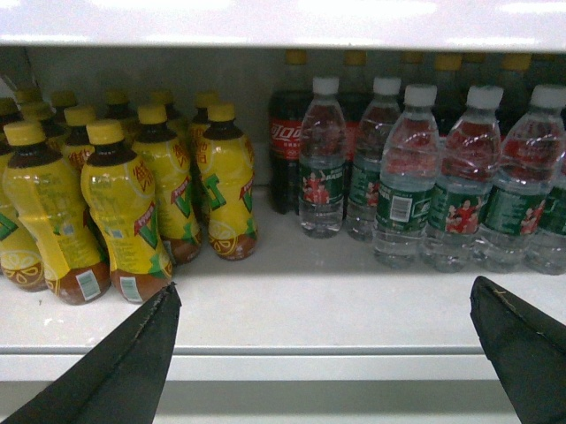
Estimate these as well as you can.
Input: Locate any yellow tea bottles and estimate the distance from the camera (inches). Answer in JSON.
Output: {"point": [125, 213], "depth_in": 13.4}
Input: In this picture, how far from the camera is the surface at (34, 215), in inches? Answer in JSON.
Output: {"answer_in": 13.3}
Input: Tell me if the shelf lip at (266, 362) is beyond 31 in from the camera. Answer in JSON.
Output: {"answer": false}
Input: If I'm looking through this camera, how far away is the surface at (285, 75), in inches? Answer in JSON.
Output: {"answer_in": 21.3}
